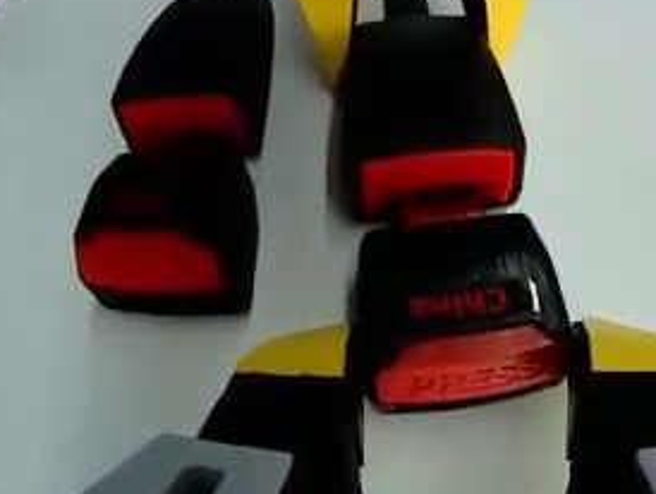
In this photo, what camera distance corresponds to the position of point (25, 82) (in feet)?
0.721

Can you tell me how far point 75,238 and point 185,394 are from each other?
0.053 m

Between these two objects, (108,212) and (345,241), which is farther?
(345,241)

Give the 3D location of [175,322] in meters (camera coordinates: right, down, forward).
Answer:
(-0.047, 0.025, 0.152)

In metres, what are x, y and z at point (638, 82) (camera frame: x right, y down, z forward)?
(0.124, -0.062, 0.170)

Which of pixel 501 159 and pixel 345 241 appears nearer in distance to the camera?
pixel 501 159

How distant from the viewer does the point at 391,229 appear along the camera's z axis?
0.136m

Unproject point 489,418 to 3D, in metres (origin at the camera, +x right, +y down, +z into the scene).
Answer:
(0.039, 0.047, 0.125)

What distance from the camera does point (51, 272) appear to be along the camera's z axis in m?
0.166

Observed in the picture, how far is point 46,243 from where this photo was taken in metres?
0.172

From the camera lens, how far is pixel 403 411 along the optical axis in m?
0.125

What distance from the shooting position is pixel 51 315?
0.519ft

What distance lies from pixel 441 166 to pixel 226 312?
0.243ft

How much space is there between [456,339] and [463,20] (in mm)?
113

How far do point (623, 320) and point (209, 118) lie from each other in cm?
14.0

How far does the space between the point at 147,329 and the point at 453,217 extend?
100 millimetres

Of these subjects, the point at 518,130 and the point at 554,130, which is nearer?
the point at 518,130

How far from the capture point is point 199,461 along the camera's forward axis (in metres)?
0.070

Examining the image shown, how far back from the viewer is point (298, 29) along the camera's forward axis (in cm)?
20.8

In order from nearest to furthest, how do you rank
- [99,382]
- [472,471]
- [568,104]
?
[472,471] < [99,382] < [568,104]

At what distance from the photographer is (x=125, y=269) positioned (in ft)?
0.447

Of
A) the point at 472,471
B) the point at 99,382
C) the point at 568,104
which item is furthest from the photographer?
the point at 568,104

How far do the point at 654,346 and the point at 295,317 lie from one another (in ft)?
0.311
